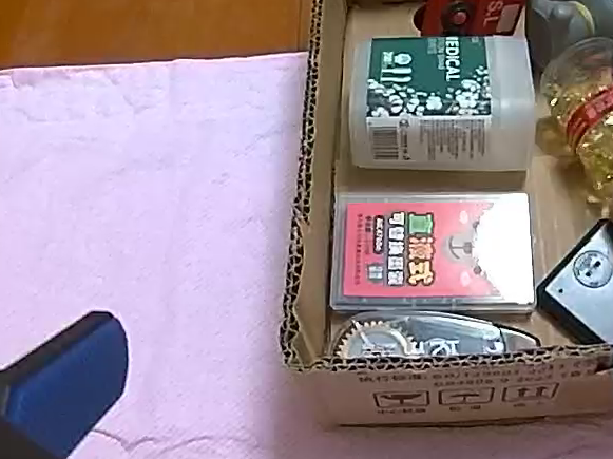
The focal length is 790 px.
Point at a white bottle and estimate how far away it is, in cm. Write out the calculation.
Location: (441, 102)
Endpoints: (347, 97), (534, 105)
Apparent size = sqrt((534 - 347)^2 + (105 - 97)^2) = 187 px
Real size: about 8.3 cm
Distance from the camera = focal length * real size / apparent size = 790 * 8.3 / 187 = 35.1 cm
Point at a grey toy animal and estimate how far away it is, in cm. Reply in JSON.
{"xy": [605, 13], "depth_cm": 38.6}
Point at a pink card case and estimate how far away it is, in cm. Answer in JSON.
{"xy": [433, 252], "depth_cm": 33.8}
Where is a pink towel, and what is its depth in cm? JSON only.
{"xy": [88, 187], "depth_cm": 40.4}
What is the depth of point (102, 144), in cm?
42.1
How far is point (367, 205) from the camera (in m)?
0.352
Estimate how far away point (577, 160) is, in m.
0.374
